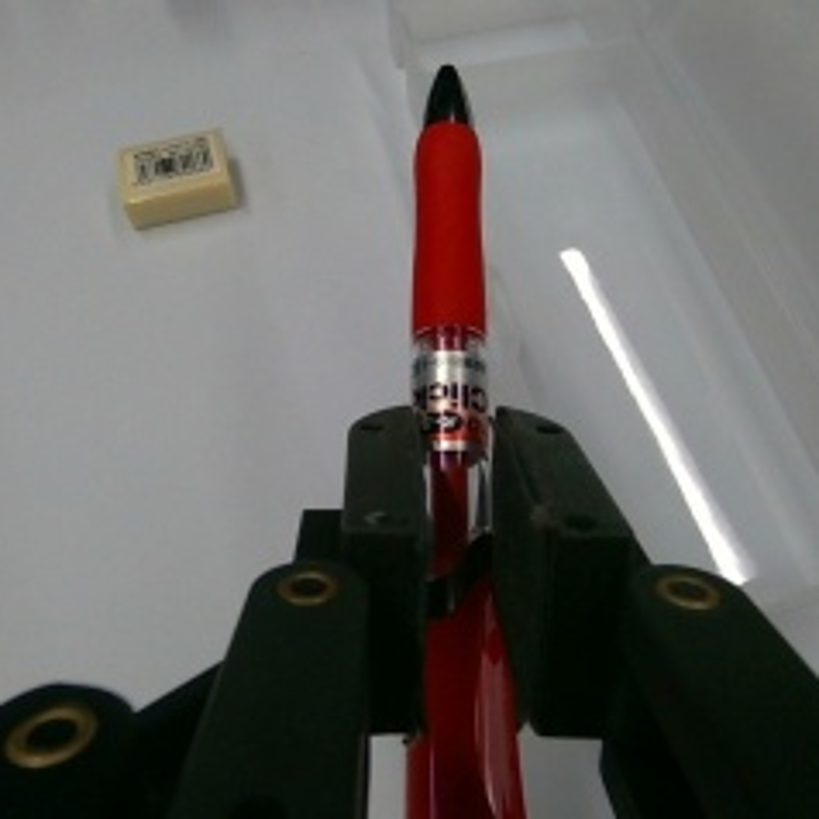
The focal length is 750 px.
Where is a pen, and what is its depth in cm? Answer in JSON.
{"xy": [466, 793], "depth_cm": 7.9}
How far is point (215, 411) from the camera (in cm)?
19.8
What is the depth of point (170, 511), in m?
0.186
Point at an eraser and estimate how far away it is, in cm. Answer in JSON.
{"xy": [177, 184], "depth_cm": 21.8}
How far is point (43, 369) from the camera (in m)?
0.207
